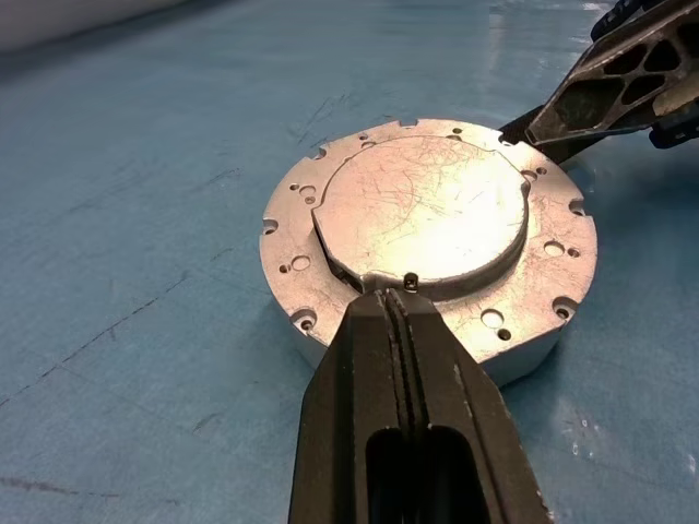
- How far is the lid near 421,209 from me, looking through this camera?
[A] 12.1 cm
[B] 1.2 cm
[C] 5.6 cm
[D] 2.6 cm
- A
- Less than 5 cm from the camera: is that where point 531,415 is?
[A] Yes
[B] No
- B
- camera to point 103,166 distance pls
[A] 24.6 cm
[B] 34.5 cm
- A
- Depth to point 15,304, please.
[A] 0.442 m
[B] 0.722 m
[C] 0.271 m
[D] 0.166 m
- D
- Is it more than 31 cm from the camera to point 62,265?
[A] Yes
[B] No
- B
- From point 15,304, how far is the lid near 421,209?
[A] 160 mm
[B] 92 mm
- A
